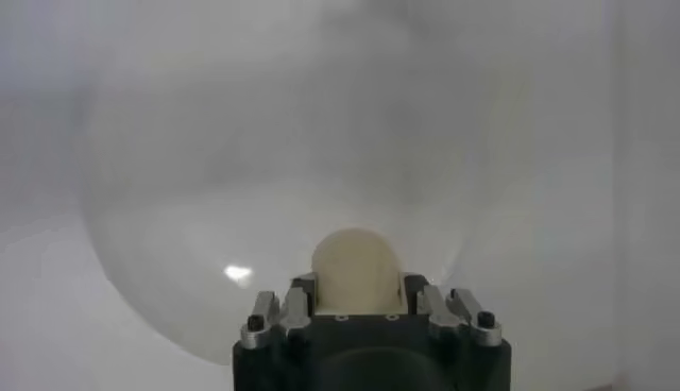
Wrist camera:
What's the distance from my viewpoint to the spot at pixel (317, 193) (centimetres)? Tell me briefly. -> The distance between the lens and the spot at pixel (317, 193) is 30.5 centimetres.
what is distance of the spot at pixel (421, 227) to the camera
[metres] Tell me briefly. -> The z-distance from the camera to the spot at pixel (421, 227) is 0.315 metres.
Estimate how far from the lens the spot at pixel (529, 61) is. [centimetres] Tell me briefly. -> From where the picture was taken, the spot at pixel (529, 61) is about 32.7 centimetres away.
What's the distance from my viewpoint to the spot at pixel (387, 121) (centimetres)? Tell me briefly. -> The estimated depth of the spot at pixel (387, 121) from the camera is 30.4 centimetres.
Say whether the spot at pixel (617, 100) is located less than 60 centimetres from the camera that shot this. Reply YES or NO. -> YES
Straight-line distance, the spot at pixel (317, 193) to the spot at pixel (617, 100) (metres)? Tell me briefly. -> From the spot at pixel (317, 193) to the spot at pixel (617, 100) it is 0.314 metres.
